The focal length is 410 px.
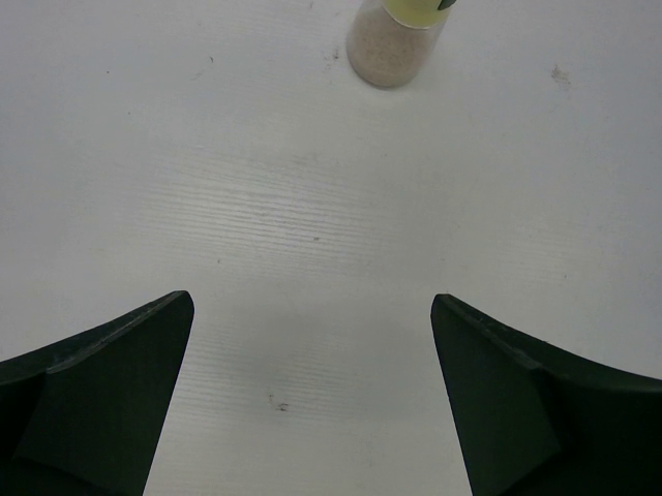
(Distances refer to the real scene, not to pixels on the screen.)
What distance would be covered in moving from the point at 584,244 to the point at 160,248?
1.126 feet

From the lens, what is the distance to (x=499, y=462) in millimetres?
93

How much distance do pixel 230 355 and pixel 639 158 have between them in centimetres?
38.2

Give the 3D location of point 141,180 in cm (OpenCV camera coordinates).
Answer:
(-13.6, -5.5, 29.6)

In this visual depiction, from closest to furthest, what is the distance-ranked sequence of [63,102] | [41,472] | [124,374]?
[41,472]
[124,374]
[63,102]

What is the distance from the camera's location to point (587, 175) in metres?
0.34

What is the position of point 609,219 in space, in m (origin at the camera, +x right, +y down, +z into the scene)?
(0.243, -0.030, 0.342)

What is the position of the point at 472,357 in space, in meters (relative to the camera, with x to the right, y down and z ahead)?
(0.040, 0.028, 0.110)

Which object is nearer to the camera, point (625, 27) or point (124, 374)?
point (124, 374)

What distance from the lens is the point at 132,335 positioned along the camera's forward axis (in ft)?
0.34

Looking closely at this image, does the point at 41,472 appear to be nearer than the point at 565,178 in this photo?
Yes

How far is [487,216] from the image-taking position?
32.8cm

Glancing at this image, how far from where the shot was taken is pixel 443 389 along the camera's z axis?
32.0cm

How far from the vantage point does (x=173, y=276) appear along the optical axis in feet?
0.97

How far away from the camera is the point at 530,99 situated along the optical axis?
336mm

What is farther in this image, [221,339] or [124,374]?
[221,339]

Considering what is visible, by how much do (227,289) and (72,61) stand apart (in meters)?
0.20

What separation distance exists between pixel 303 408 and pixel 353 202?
163mm

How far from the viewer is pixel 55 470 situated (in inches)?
2.96

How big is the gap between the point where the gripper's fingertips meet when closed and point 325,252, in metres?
0.16

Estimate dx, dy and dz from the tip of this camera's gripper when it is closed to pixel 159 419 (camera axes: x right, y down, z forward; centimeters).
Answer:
(-4.5, 3.3, -2.8)

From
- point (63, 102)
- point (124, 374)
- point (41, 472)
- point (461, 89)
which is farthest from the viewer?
point (461, 89)

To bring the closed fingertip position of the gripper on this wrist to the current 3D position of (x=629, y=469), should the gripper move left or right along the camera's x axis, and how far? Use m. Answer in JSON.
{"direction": "right", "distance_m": 0.049}

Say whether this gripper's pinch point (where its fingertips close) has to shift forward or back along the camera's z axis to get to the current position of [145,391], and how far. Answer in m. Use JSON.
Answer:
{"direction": "back", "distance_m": 0.038}

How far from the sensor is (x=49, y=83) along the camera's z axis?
11.39 inches

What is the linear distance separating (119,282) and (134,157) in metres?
0.09
